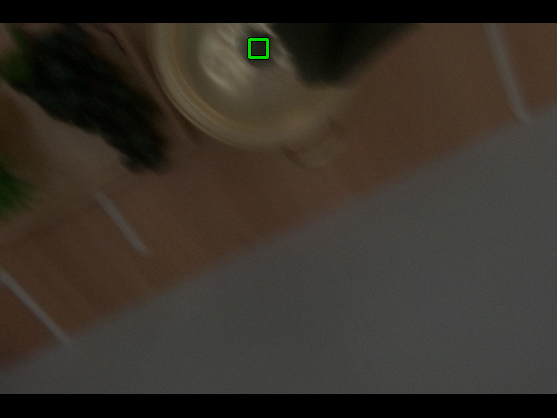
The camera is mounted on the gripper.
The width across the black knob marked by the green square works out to 2.8 centimeters.
